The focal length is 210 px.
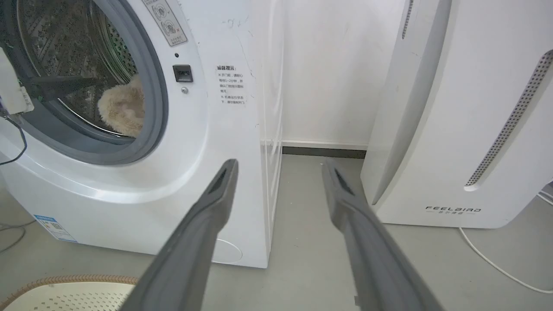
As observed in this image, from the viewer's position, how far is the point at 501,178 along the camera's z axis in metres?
0.470

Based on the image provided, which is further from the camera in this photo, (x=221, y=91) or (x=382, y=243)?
(x=221, y=91)

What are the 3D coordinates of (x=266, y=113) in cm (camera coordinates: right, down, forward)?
(-1.5, -6.3, 33.6)

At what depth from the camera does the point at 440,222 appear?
605 millimetres

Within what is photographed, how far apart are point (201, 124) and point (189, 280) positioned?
28.0 cm

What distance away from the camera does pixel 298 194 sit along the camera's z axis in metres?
0.751

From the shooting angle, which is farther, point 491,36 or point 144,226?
point 144,226

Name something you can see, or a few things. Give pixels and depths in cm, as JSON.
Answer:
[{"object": "white FEELBIRD appliance", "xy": [453, 130], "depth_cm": 41.6}]

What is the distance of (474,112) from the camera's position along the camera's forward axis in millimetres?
389

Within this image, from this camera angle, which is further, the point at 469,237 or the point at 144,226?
the point at 469,237

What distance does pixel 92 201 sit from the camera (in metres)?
0.432

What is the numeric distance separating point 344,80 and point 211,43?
0.598 meters

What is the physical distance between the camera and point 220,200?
0.280 feet

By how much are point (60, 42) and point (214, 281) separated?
0.628m

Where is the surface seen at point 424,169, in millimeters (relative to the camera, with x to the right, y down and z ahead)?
(341, 36, 483)

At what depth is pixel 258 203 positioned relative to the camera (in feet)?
1.228

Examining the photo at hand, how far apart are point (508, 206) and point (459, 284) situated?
0.242 metres

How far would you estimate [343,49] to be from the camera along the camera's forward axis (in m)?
0.675
